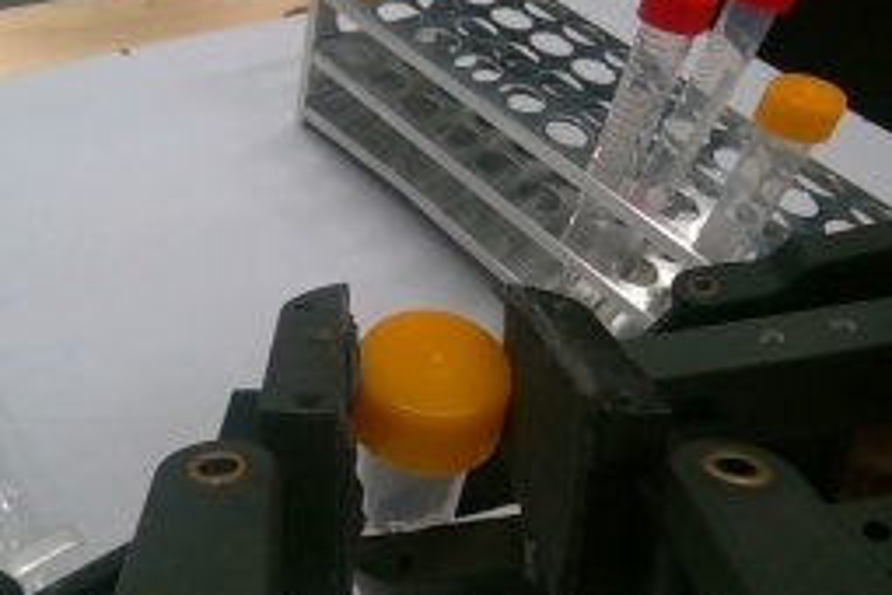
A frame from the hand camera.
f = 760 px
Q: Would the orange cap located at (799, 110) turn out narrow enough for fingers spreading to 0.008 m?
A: No.
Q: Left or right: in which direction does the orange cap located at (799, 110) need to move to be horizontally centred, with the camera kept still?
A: Left.
